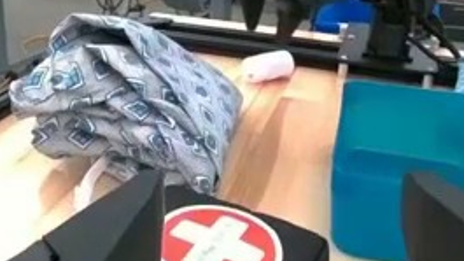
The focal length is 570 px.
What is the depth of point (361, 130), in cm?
52.8
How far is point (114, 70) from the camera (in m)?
0.439
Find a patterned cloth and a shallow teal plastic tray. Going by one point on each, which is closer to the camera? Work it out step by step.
Patterned cloth: pixel (126, 102), depth ≈ 43.5 cm
Shallow teal plastic tray: pixel (410, 128), depth ≈ 52.1 cm
Compare the depths: 43.5 < 52.1
Closer: patterned cloth
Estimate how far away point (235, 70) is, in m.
0.729
